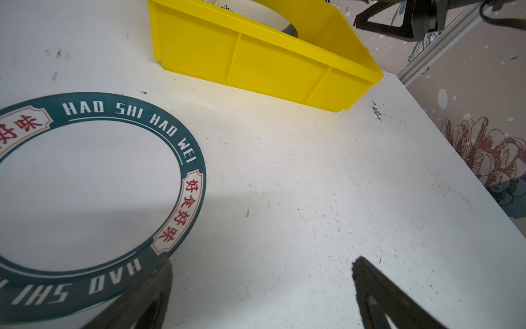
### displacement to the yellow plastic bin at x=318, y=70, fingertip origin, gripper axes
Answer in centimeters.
Right by 9.4 centimetres, up by 7.6 centimetres, forward by 26.0 centimetres.

